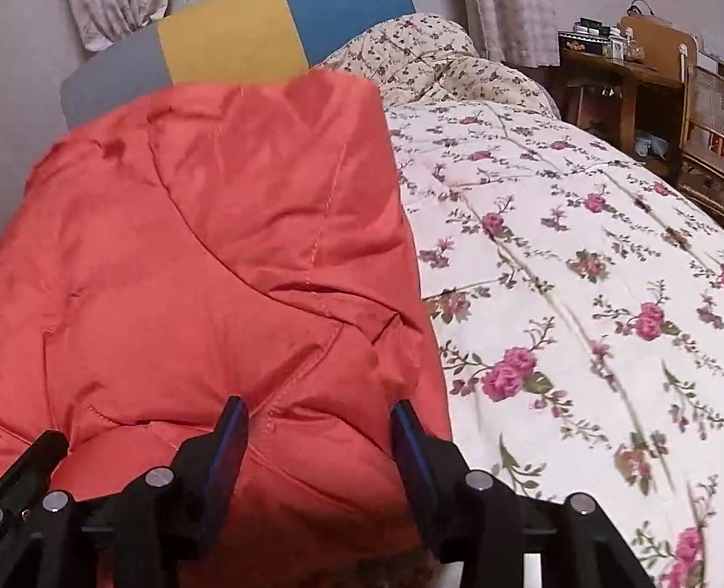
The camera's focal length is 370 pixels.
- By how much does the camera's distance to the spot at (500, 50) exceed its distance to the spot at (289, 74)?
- 18.1 centimetres
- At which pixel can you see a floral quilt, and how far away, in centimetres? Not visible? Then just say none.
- (587, 311), 16.7 centimetres
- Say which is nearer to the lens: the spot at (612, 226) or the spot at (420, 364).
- The spot at (420, 364)
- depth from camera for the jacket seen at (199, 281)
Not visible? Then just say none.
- 12.1 centimetres
